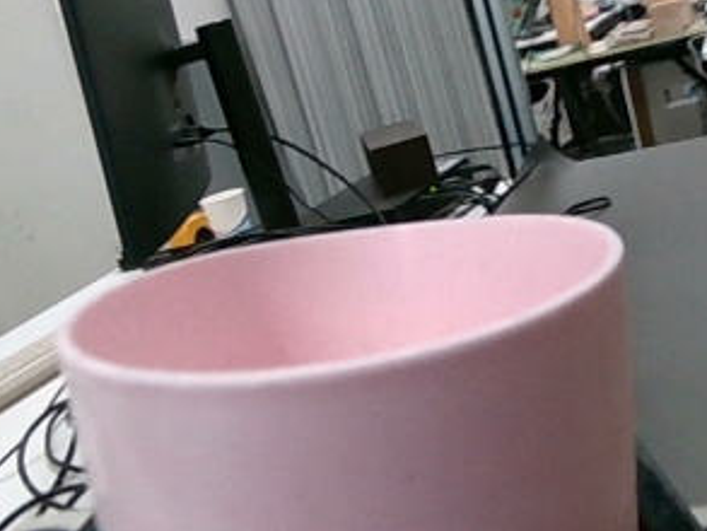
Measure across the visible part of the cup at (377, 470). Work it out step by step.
Physical size ~ 6.2 cm
Edges: (91, 488), (633, 454)
Size in the image = sqrt((633 - 91)**2 + (488 - 454)**2) = 543 px
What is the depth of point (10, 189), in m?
2.408
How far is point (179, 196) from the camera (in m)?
0.946
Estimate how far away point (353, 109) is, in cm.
272.1
